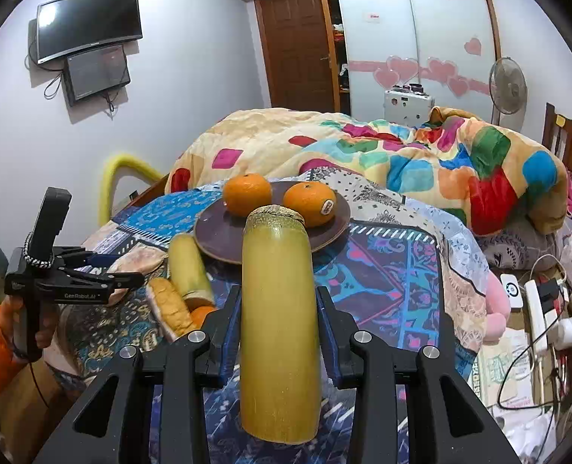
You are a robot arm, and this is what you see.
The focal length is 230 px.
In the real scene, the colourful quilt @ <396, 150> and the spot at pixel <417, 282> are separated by 50.6 cm, point to point.
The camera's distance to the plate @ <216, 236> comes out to 27.7 cm.
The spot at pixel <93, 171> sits 91.8 cm from the camera.
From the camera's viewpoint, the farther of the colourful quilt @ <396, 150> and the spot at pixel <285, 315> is the colourful quilt @ <396, 150>.
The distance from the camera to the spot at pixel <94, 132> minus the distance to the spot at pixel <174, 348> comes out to 79.3 cm.
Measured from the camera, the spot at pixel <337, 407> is 11.8 cm away.
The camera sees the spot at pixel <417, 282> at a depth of 19.3 cm.
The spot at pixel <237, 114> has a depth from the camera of 83.1 cm.
